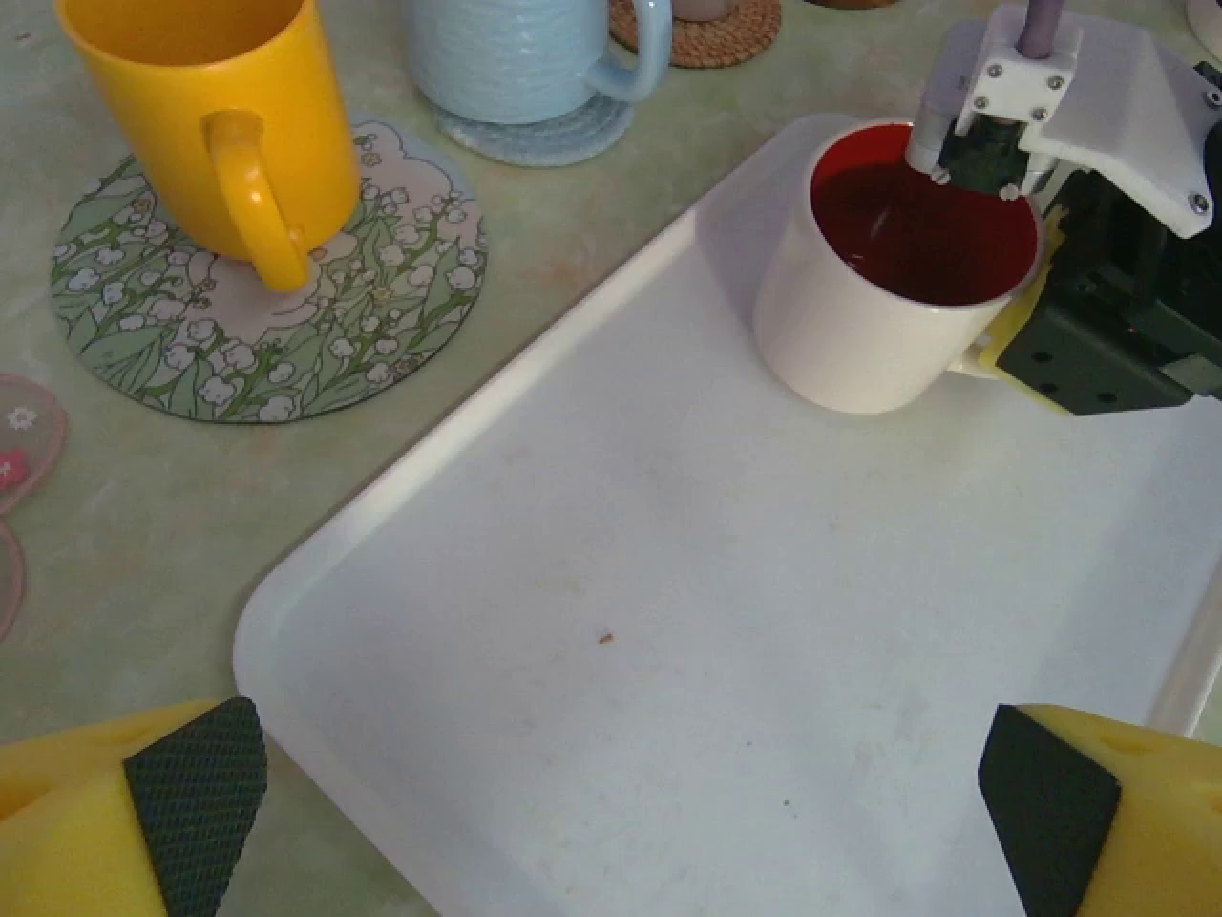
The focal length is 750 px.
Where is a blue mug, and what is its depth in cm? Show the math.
Position in the image: (499, 62)
Opposite edges: (409, 62), (667, 62)
Apparent span = 667 - 409 = 258 px
Real span ≈ 12.4 cm
Depth = focal length * real span / apparent span = 750 * 12.4 / 258 = 36.0 cm
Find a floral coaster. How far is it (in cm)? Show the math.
Position in the image: (176, 323)
Opposite edges: (55, 312), (486, 246)
Apparent span = sqrt((486 - 55)^2 + (312 - 246)^2) = 436 px
Real span ≈ 17.7 cm
Depth = focal length * real span / apparent span = 750 * 17.7 / 436 = 30.4 cm
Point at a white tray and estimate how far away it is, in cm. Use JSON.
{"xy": [669, 640], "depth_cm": 26.3}
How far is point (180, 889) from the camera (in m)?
0.079
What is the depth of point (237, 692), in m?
0.244
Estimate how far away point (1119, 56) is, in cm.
20.0
